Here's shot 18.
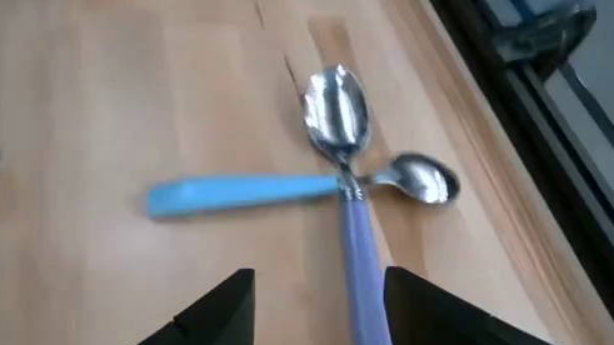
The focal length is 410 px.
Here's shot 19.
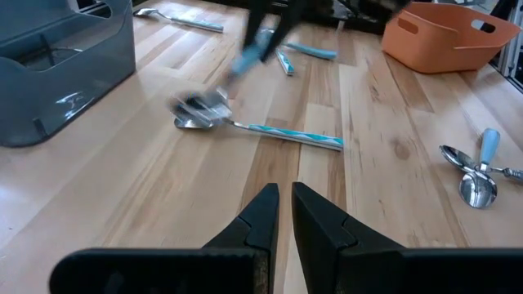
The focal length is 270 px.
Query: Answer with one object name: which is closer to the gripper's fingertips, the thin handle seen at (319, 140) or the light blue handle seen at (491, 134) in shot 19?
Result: The thin handle
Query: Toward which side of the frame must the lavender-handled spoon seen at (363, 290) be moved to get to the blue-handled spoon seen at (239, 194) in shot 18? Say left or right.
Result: Left
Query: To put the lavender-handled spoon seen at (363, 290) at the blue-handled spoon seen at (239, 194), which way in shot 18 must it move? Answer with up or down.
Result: Up
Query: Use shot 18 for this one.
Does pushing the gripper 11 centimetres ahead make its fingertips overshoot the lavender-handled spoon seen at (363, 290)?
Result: Yep
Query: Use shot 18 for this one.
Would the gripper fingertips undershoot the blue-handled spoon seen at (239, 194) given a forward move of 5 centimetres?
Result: Yep
